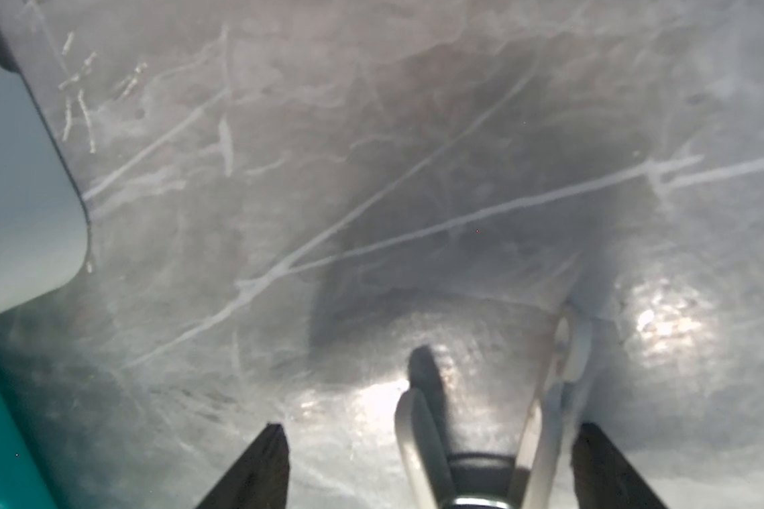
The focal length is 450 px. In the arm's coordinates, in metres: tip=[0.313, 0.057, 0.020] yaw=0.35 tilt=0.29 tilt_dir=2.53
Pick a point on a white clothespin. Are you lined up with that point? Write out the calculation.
White clothespin: at (486, 469)
Where the gripper would land: (439, 422)
Error right in the picture: about 0.011 m
Error up in the picture: about -0.013 m
Picture right, in the arm's axes = (cos(yaw), sin(yaw)) = (cos(0.35), sin(0.35)) = (0.939, 0.343)
Picture up, in the arm's axes = (-sin(yaw), cos(yaw)) = (-0.343, 0.939)
Move = error right * picture right + error up * picture up = 0.011 * (0.939, 0.343) + (-0.013) * (-0.343, 0.939) = (0.015, -0.008) m
New position = tip + move = (0.313, 0.057) + (0.015, -0.008) = (0.328, 0.049) m
Distance to move = sqrt(0.015^2 + (-0.008)^2) = 0.017 m
Lined up (within 0.02 m)? 0.017 < 0.02, so yes
